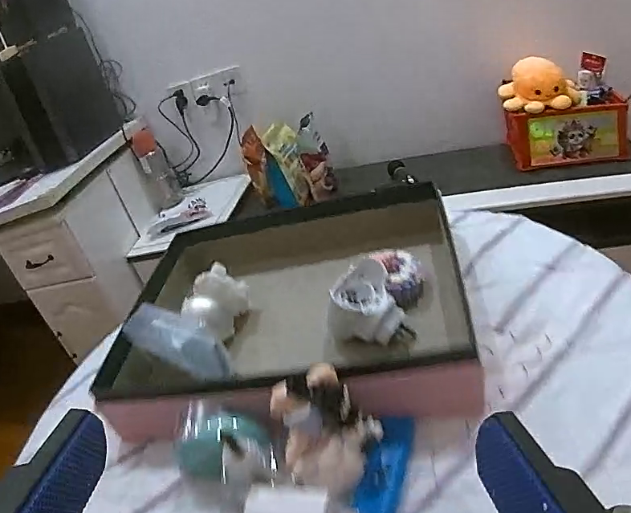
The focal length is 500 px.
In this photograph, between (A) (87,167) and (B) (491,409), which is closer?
(B) (491,409)

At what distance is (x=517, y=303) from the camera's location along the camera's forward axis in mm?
376

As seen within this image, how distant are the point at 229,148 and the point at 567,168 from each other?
101.3cm

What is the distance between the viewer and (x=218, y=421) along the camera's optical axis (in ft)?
1.000

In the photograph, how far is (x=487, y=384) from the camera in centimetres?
32.0

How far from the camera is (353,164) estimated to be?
151.8 centimetres

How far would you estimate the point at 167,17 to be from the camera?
1.336 metres

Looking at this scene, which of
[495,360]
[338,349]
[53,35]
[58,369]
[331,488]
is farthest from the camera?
[58,369]

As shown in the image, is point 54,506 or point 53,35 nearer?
point 54,506

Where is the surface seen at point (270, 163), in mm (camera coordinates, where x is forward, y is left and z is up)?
(1298, 119, 247)

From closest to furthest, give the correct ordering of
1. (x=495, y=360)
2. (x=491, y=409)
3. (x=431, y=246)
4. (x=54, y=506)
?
(x=54, y=506), (x=491, y=409), (x=495, y=360), (x=431, y=246)

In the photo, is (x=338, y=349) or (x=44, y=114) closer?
(x=338, y=349)

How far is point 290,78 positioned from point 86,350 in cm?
103.6

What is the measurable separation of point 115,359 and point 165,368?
4.4 centimetres

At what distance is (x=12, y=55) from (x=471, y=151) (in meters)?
1.341

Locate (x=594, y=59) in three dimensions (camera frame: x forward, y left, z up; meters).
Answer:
(1.162, -0.792, 0.564)

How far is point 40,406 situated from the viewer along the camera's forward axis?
1.575 metres

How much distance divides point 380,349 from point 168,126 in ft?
4.462

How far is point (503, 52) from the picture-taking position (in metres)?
1.250

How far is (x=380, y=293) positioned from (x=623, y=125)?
3.589ft

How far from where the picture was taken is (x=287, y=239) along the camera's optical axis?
0.516 m

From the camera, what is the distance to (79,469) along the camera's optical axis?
0.299 feet

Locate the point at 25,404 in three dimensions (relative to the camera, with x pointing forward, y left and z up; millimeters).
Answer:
(1604, 1109, -557)
